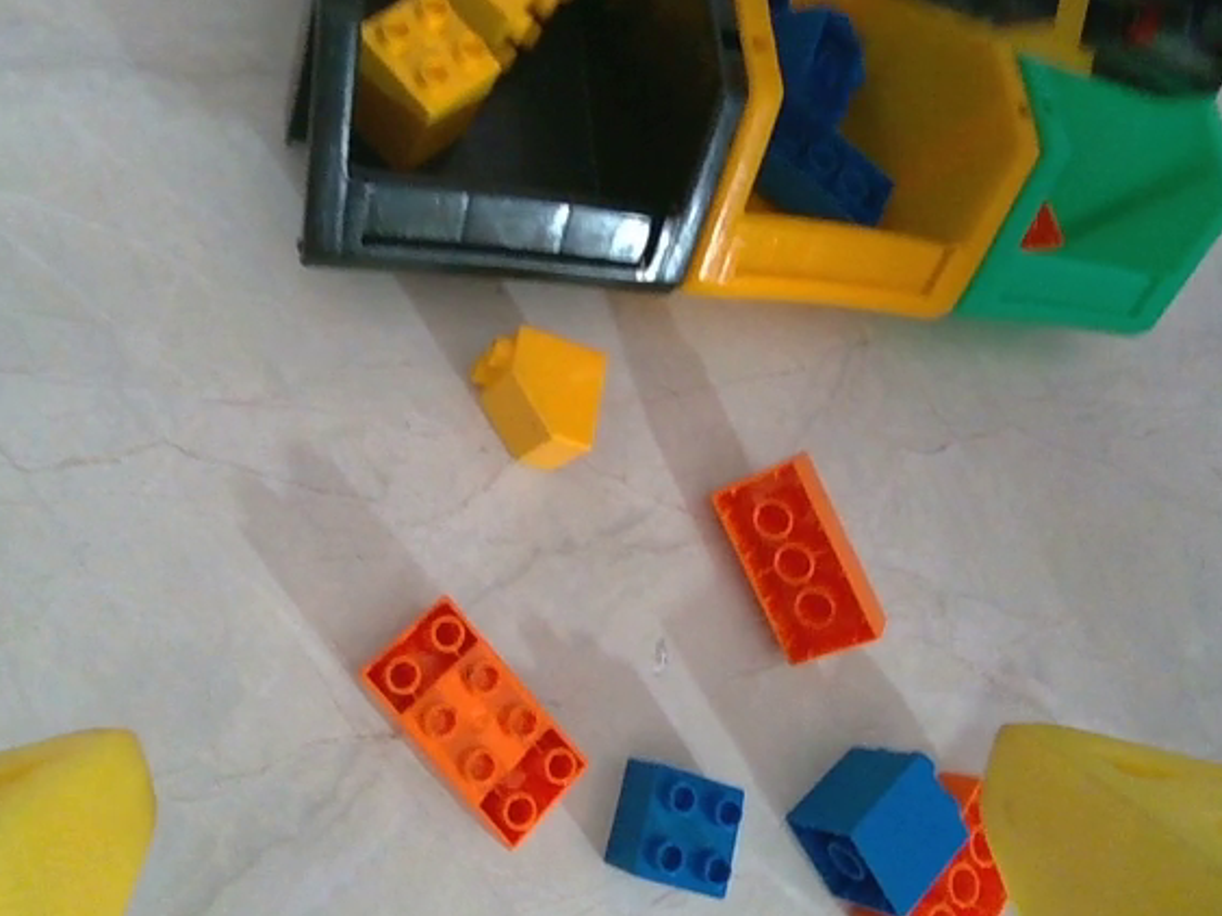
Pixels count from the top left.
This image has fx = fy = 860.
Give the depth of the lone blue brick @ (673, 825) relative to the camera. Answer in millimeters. 245 millimeters
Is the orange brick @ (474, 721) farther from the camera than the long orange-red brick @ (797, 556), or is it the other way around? the long orange-red brick
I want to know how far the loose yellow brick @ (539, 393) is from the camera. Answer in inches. 9.7 inches
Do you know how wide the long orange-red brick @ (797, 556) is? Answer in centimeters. 3.5 centimeters
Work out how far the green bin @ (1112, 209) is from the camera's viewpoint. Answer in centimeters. 38.0 centimeters
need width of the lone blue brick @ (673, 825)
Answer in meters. 0.037 meters
